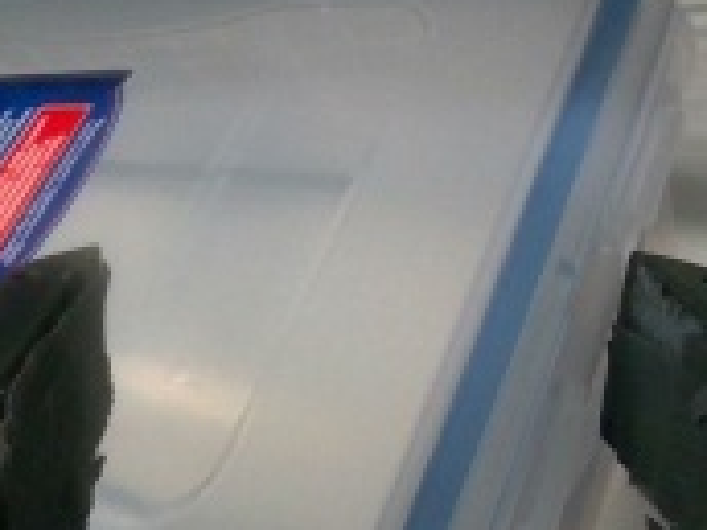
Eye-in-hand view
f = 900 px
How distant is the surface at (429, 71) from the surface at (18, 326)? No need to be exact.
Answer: about 0.08m
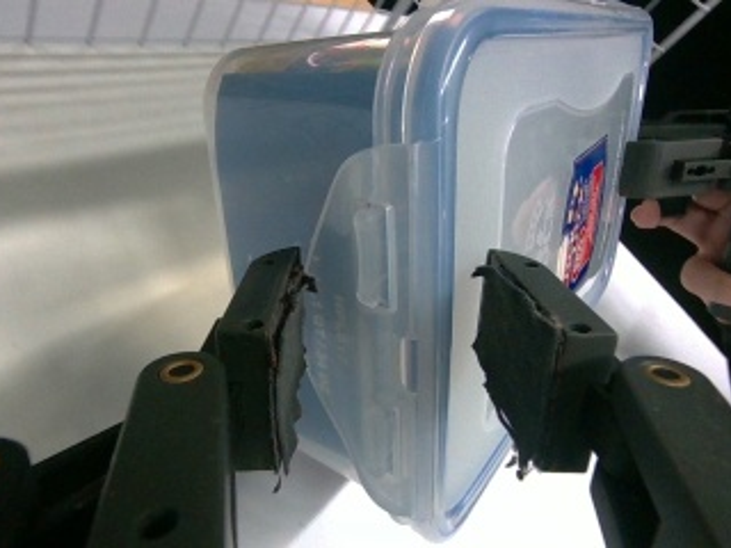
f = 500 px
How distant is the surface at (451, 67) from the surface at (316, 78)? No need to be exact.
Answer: about 0.03m
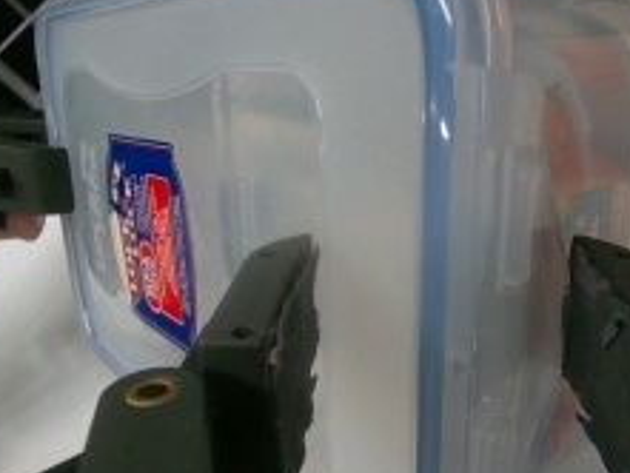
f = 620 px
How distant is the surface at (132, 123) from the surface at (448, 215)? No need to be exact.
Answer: about 0.13m
